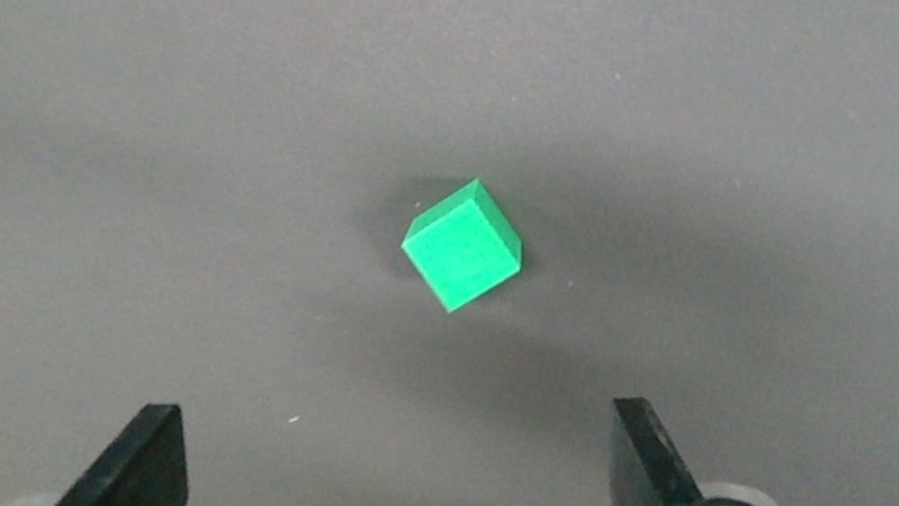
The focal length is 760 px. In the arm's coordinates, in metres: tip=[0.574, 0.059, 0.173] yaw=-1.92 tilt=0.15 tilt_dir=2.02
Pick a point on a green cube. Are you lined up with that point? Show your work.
Green cube: at (462, 246)
Going straight down, the gripper lands at: (458, 254)
Error right in the image ≈ 0.001 m
Error up in the image ≈ 0.003 m
Image right, in the arm's axes = (cos(yaw), sin(yaw)) = (cos(-1.92), sin(-1.92)) = (-0.342, -0.940)
Image up, in the arm's axes = (-sin(yaw), cos(yaw)) = (0.940, -0.342)
Move = error right × image right + error up × image up = 0.001 × (-0.342, -0.940) + 0.003 × (0.940, -0.342) = (0.002, -0.002) m
New position = tip + move = (0.574, 0.059) + (0.002, -0.002) = (0.576, 0.057) m
Distance to move = √(0.002² + (-0.002)²) = 0.003 m
Lined up (within 0.02 m)? 0.003 < 0.02, so yes
